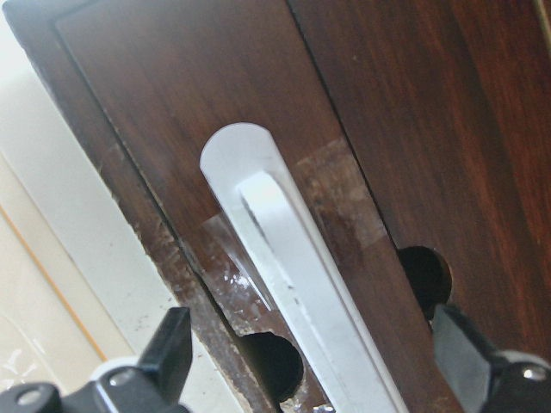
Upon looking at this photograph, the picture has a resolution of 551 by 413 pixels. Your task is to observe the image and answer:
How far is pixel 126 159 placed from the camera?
151 mm

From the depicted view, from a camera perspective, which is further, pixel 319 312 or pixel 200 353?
pixel 200 353

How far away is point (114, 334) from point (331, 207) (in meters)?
0.106

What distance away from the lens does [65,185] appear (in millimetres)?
156

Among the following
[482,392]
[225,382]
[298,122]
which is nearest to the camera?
[482,392]

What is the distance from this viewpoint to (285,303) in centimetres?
16.5

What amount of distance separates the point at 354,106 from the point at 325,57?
22 millimetres

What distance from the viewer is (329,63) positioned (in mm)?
158

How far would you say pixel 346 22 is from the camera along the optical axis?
15.6 centimetres

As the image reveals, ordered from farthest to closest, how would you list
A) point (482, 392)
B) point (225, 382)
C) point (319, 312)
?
point (225, 382)
point (319, 312)
point (482, 392)

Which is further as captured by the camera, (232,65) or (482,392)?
(232,65)

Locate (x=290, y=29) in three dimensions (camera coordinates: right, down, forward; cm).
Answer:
(0.3, -6.7, 15.3)

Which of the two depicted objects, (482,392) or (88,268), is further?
(88,268)

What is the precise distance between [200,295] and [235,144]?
0.064 meters

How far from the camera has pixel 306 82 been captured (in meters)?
0.157

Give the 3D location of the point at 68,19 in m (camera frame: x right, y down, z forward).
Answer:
(-0.075, -0.065, 0.140)

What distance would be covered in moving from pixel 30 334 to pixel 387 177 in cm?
16.2

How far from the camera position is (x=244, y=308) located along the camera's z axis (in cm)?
16.9

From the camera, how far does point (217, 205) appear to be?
0.159m

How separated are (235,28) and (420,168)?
94 mm

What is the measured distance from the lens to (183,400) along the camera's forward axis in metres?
0.182

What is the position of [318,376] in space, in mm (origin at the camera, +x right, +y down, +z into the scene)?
(16, 75, 176)

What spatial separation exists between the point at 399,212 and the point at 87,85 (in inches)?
5.23
